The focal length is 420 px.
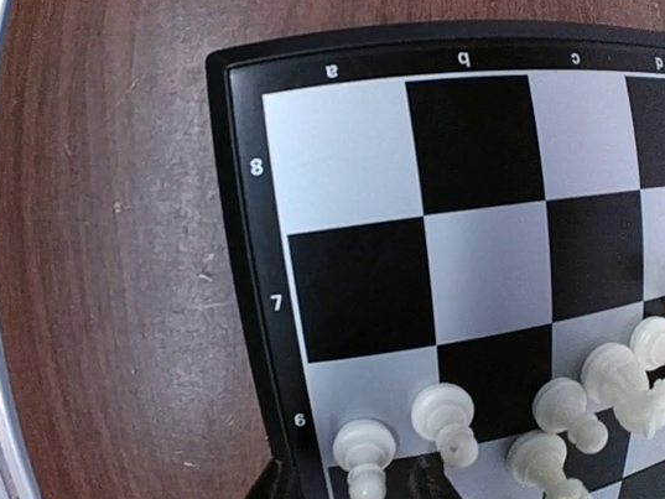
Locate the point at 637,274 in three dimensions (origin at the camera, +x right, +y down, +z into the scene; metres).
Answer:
(0.084, 0.007, 0.095)

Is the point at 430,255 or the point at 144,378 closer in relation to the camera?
the point at 430,255

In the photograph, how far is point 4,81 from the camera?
0.107 m

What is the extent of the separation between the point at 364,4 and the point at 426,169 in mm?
53

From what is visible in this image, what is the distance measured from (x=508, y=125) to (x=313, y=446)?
9.4 centimetres

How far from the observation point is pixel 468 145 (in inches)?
3.63

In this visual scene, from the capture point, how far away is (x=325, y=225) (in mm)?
95

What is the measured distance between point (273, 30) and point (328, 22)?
0.61 inches

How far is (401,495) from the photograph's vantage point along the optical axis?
0.341ft

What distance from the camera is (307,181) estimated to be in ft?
0.308

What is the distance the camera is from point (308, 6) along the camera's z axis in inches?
4.09

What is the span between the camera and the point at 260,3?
0.341ft

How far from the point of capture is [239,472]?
121mm

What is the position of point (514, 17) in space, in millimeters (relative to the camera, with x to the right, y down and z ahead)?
(53, -68, 103)

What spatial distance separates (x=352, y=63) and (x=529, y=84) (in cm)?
4.4

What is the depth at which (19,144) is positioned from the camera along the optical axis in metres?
0.110

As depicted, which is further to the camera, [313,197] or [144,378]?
[144,378]

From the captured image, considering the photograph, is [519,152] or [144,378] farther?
[144,378]

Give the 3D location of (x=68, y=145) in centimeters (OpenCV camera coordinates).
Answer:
(-8.1, -3.2, 11.0)

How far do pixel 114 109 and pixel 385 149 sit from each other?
0.262 feet

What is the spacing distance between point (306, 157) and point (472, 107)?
41 mm
